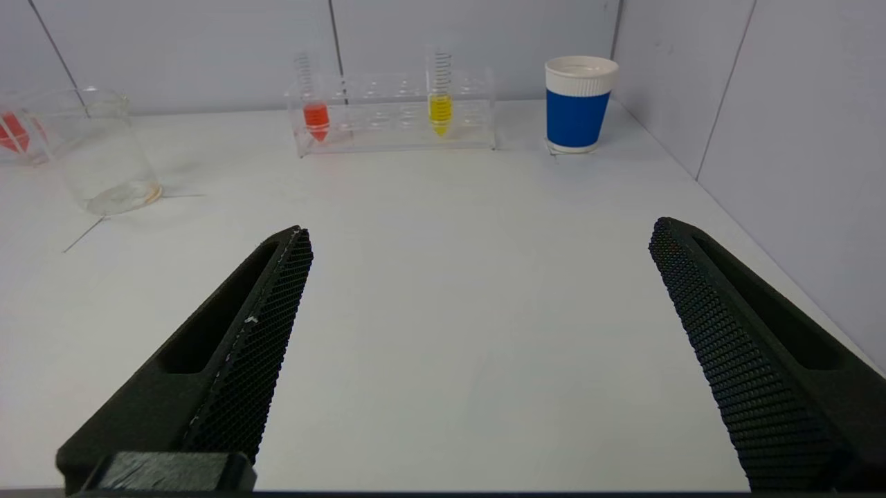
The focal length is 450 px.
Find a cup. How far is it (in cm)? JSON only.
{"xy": [576, 90], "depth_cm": 46.7}
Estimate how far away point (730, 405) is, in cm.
8.9
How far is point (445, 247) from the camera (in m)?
0.38
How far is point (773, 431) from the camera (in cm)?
7.7
